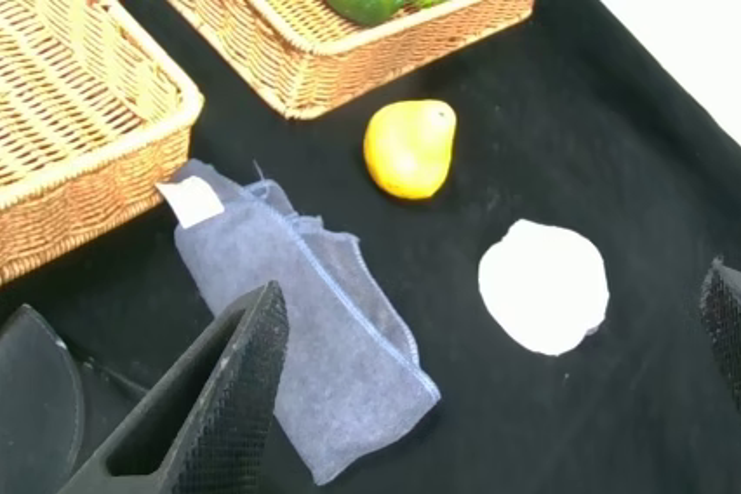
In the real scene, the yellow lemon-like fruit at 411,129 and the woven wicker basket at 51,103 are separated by 23 cm, point to point.
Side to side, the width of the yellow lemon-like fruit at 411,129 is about 7 cm.
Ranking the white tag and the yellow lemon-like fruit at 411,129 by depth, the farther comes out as the yellow lemon-like fruit.
